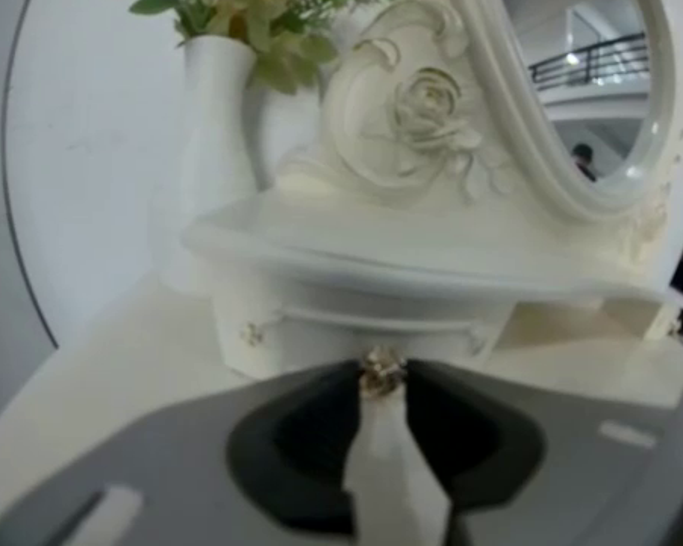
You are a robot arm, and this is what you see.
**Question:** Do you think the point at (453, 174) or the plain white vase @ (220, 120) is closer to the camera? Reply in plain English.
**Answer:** The plain white vase @ (220, 120) sits closer.

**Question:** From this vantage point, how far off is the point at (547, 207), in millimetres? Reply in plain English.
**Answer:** Somewhere near 192 millimetres.

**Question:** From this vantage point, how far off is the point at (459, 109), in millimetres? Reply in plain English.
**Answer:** That's 149 millimetres.

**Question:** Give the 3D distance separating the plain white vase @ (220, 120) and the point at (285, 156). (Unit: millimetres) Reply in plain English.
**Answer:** Estimated: 71 millimetres.

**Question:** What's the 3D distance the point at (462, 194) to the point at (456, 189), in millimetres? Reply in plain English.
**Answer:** Close to 9 millimetres.

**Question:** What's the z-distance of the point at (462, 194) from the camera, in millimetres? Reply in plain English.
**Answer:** Around 194 millimetres.

